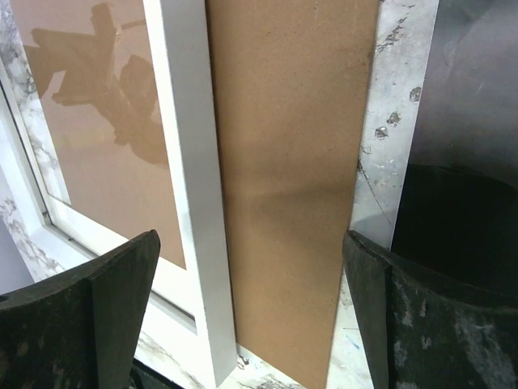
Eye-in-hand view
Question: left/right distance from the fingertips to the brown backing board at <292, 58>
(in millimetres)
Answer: The left-right offset of the brown backing board at <292, 58> with respect to the end effector is 19 millimetres to the right.

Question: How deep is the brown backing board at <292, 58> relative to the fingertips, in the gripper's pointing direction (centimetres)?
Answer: The along-axis distance from the fingertips to the brown backing board at <292, 58> works out to 4.5 centimetres.

